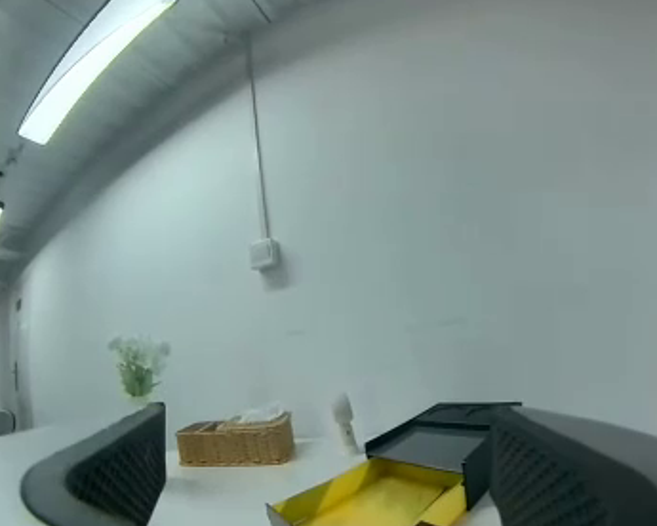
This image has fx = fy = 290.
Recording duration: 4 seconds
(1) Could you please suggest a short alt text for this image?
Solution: A gripper's view of a white table with a basket, flowers and an open black and yellow box.
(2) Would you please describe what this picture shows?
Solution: Between two dark, textured gripper fingers, a white surface against a plain pale wall holds an open black box with a yellow interior, a woven basket with something white in it, a pale upright object with a rounded top, and some white flowers with green stems.
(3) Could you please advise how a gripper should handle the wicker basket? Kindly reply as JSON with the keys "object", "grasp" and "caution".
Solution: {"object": "wicker basket", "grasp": "Grip the rim of one side wall gently and lift slowly, keeping it level.", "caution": "Avoid squeezing hard, as the woven sides may bend and the contents could spill."}
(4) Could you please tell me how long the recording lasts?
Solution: 4 seconds
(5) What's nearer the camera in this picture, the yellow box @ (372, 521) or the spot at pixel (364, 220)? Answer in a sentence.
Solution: The yellow box @ (372, 521) is closer.
